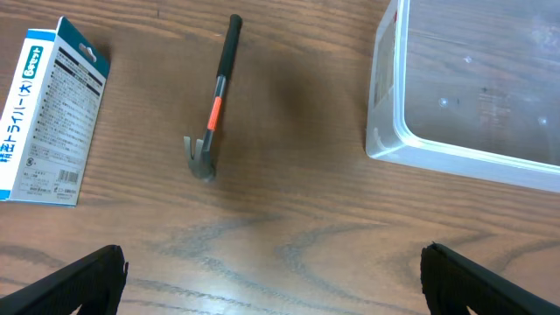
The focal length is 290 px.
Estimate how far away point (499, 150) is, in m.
0.312
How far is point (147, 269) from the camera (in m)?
0.258
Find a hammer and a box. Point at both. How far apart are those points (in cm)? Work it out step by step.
Hammer: at (201, 162), depth ≈ 26.3 cm
Box: at (49, 116), depth ≈ 22.2 cm
Difference in the image plane ≈ 11.5 cm
Depth difference = 26.3 - 22.2 = 4.1 cm
Distance = sqrt(difference in the image plane^2 + depth difference^2) = sqrt(11.5^2 + 4.1^2) = 12.2 cm
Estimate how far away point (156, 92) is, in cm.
29.5
